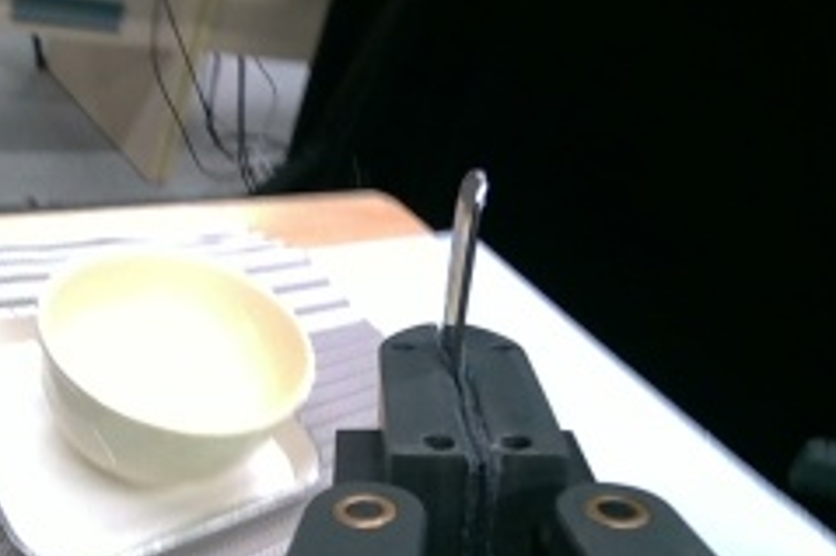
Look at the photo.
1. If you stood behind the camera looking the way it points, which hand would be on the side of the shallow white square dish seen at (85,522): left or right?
Left.
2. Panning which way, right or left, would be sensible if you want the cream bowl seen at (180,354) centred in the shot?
Left.
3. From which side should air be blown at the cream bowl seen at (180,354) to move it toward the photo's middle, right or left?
Left.
